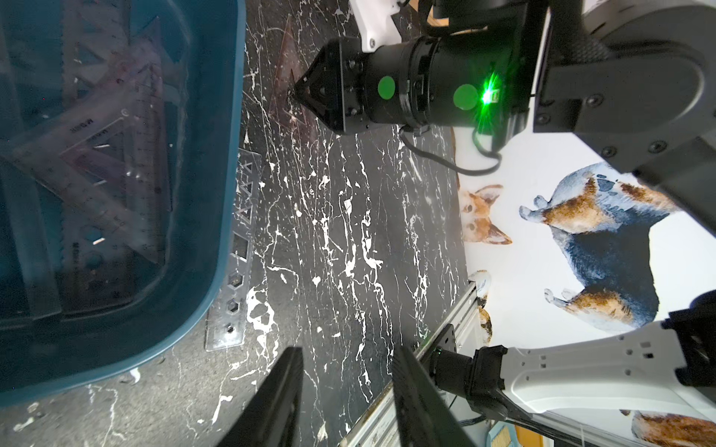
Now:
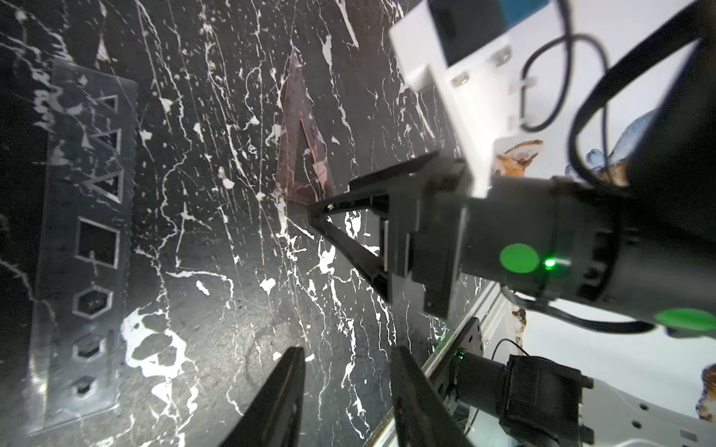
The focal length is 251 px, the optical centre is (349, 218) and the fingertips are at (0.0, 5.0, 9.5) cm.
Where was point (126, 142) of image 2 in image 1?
[255, 188]
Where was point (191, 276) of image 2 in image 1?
[278, 270]
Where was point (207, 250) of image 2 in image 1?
[286, 255]
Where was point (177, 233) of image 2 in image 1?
[273, 243]
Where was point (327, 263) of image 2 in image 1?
[350, 269]
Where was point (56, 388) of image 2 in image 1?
[218, 327]
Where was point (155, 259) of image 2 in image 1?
[262, 258]
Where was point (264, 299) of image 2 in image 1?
[314, 290]
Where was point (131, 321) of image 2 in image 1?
[250, 294]
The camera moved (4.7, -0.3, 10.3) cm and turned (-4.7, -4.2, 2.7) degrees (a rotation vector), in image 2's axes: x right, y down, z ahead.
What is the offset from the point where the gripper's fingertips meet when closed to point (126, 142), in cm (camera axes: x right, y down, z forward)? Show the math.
Match in image 1: (255, 188)
Lens distortion: small
Without the rotation = (255, 188) rotated by (4.7, 4.2, -2.7) degrees = (273, 172)
Shift in x = 273 - 126 = 147 px
Pixels from centre = 273 - 349 = -76 px
Depth = (focal length × move right - pixels from centre × move ahead) / shift = (251 × 4.7 - (-76) × 10.3) / 147 = (1179.7 - (-782.8)) / 147 = 1962.5 / 147 = 13.4 cm
Right of the camera ≈ -11.9 cm
Down from the camera ≈ -3.8 cm
Offset = (right, down, depth) - fingertips = (-11.9, -3.8, 13.4) - (0.0, 5.0, 9.5) = (-11.9, -8.8, 3.9) cm
Between the fingers? no
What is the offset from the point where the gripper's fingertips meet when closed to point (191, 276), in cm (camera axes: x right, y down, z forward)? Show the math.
Match in image 1: (278, 270)
Lens distortion: small
Without the rotation = (278, 270) rotated by (4.7, 4.2, -2.7) degrees = (300, 251)
Shift in x = 300 - 191 = 109 px
Pixels from centre = 300 - 349 = -49 px
Depth = (focal length × move right - pixels from centre × move ahead) / shift = (251 × 4.7 - (-49) × 10.3) / 109 = (1179.7 - (-504.7)) / 109 = 1684.4 / 109 = 15.5 cm
Right of the camera ≈ -9.8 cm
Down from the camera ≈ 3.4 cm
Offset = (right, down, depth) - fingertips = (-9.8, 3.4, 15.5) - (0.0, 5.0, 9.5) = (-9.8, -1.6, 6.0) cm
Between the fingers? no
